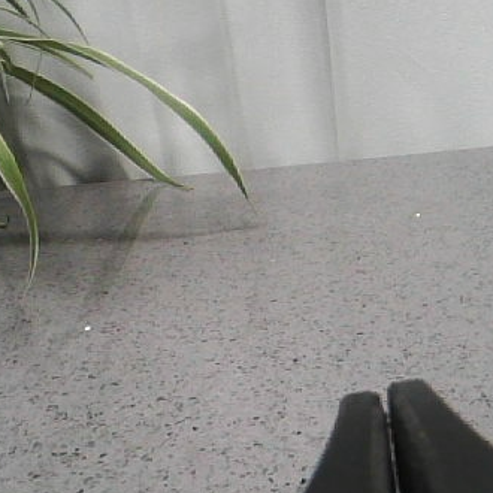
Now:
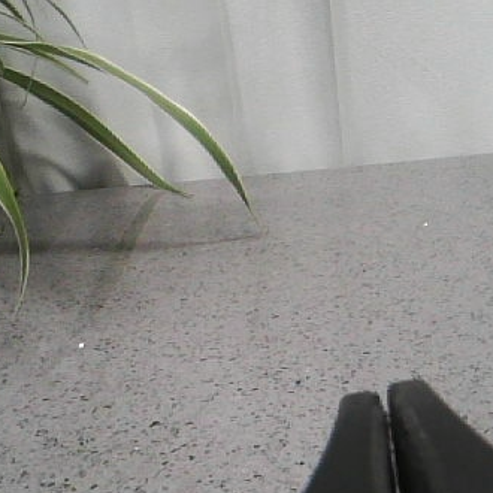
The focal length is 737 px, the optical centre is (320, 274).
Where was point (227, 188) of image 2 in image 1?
[227, 182]
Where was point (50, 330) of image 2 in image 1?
[57, 315]
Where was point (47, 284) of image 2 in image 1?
[53, 272]
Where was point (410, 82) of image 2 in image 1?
[403, 79]
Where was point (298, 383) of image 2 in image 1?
[295, 361]
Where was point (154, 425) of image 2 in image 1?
[159, 400]
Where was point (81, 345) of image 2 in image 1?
[87, 328]
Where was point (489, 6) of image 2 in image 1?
[479, 4]
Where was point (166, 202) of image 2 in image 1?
[167, 195]
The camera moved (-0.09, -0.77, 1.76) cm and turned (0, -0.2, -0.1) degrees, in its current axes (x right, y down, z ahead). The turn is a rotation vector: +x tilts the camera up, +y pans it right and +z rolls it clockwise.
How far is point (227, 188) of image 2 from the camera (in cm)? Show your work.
Match in image 1: (227, 182)
Lens distortion: small
With the camera's turn undone = (227, 182) rotated by (0, 0.2, 0.1) degrees = (230, 182)
Disparity in y = 182 - 188 = -6 px, too small to triangulate
Depth: about 60.5 cm
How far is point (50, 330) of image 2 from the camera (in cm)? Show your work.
Match in image 1: (57, 315)
Lens distortion: small
With the camera's turn undone = (57, 315) rotated by (0, 0.2, 0.1) degrees = (60, 314)
Disparity in y = 314 - 330 = -16 px
Pixels from centre = 314 - 274 = 40 px
Depth = (focal length * move down - pixels from centre * move ahead) / disparity = (737 * (-0.77) - 40 * 1.76) / (-16) = (-567.49 - 70.4) / (-16) = -637.89 / (-16) = 39.9 cm
